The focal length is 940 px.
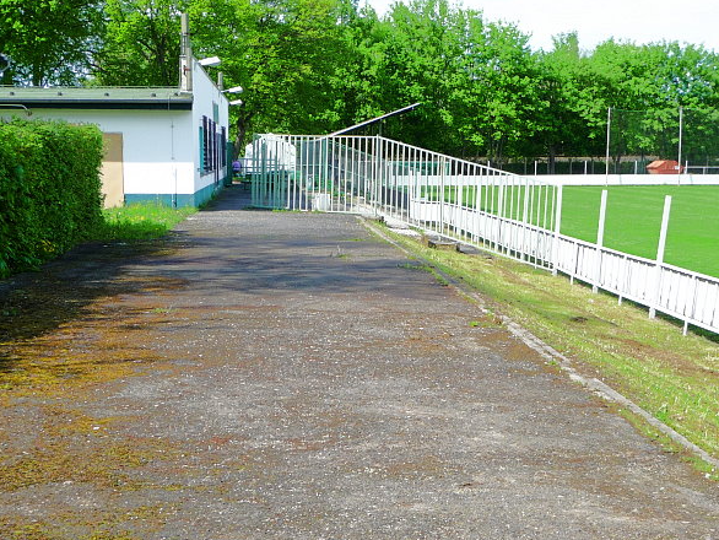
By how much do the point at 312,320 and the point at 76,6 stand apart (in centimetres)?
4720

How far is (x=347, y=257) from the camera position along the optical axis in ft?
52.0

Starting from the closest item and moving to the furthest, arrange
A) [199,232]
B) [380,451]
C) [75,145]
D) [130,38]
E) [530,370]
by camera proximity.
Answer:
[380,451], [530,370], [75,145], [199,232], [130,38]

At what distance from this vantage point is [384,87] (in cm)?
6794

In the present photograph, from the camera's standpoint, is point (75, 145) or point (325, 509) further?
point (75, 145)

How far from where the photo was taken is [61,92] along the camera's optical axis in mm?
25964

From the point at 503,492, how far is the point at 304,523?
1.11 metres

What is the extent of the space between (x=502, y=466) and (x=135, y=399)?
274 cm

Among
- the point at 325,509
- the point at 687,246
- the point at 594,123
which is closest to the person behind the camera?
the point at 325,509

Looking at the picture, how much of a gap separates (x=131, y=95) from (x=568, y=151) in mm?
56414

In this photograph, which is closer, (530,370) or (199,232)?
(530,370)

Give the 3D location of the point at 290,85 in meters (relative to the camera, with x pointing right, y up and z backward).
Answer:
(-4.22, 11.24, -56.97)

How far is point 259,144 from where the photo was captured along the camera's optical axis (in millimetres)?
28004

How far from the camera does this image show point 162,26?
49389mm

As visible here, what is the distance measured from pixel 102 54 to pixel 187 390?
52555 millimetres

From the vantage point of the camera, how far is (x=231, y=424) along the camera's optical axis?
20.0 ft

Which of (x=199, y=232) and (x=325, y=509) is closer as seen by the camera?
(x=325, y=509)

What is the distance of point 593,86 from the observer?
259ft

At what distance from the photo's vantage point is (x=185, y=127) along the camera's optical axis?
26.9m

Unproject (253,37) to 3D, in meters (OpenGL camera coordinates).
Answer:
(-6.22, 13.63, -54.88)

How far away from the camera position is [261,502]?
15.7 ft

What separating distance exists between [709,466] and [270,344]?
4.32m

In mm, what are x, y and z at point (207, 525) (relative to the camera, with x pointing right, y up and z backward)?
(-724, -1223, -4474)
